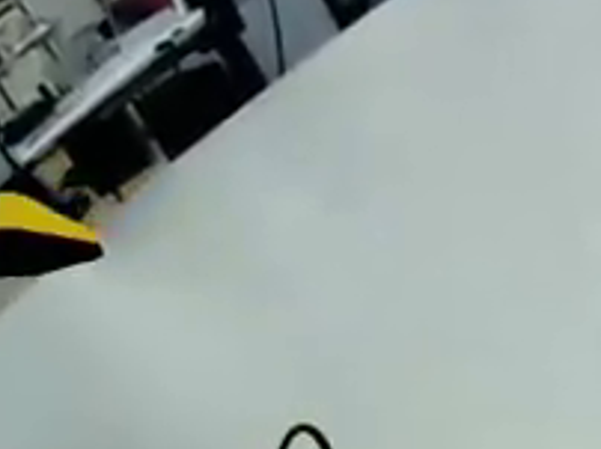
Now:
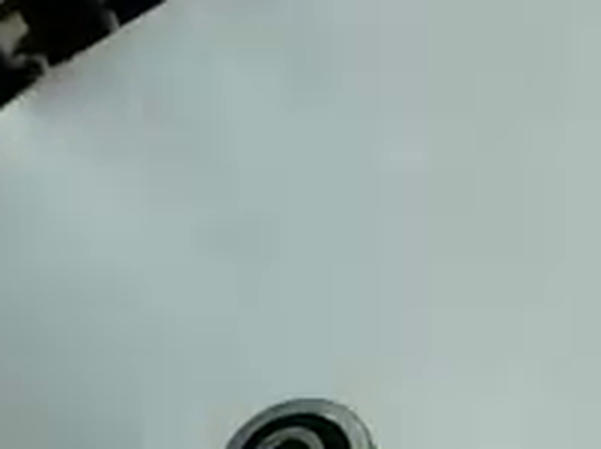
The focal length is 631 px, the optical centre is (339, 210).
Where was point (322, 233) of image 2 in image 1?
[376, 355]
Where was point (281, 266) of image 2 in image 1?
[342, 390]
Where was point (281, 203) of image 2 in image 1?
[335, 331]
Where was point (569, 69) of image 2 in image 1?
[586, 162]
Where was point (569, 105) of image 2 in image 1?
[589, 199]
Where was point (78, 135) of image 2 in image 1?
[138, 278]
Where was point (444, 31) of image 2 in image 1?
[468, 139]
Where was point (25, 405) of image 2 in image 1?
out of view
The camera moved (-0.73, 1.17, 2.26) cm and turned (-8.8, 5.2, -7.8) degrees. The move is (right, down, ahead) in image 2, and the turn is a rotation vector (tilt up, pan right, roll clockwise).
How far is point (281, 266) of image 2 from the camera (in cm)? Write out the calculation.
Match in image 1: (342, 390)
Lens distortion: too large to triangulate
Depth ≈ 23.6 cm
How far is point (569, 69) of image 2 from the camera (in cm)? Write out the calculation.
Match in image 1: (586, 162)
Lens distortion: too large to triangulate
Depth ≈ 28.4 cm
